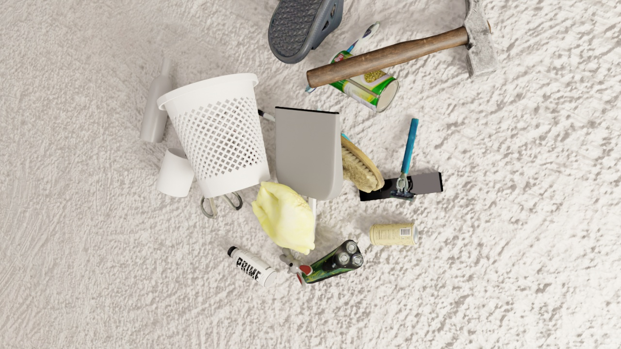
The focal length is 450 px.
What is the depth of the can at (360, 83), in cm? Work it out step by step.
Edge pixels: (329, 61), (393, 98)
Physical size across the line of sight ≈ 13.1 cm
Size in pixels = √((393 − 329)² + (98 − 61)²) = 74 px
Depth = focal length × physical size ÷ size in pixels = 450 × 13.1 ÷ 74 = 79.7 cm
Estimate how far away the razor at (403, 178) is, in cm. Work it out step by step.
Edge pixels: (418, 119), (395, 198)
Physical size across the line of sight ≈ 14.1 cm
Size in pixels = √((418 − 395)² + (198 − 119)²) = 82 px
Depth = focal length × physical size ÷ size in pixels = 450 × 14.1 ÷ 82 = 77.4 cm
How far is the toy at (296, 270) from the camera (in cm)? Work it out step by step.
Edge pixels: (282, 248), (304, 289)
Physical size across the line of sight ≈ 9.0 cm
Size in pixels = √((304 − 282)² + (289 − 248)²) = 47 px
Depth = focal length × physical size ÷ size in pixels = 450 × 9.0 ÷ 47 = 86.2 cm
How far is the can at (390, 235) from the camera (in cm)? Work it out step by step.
Edge pixels: (369, 235), (418, 233)
Physical size across the line of sight ≈ 8.7 cm
Size in pixels = √((418 − 369)² + (235 − 233)²) = 49 px
Depth = focal length × physical size ÷ size in pixels = 450 × 8.7 ÷ 49 = 79.9 cm
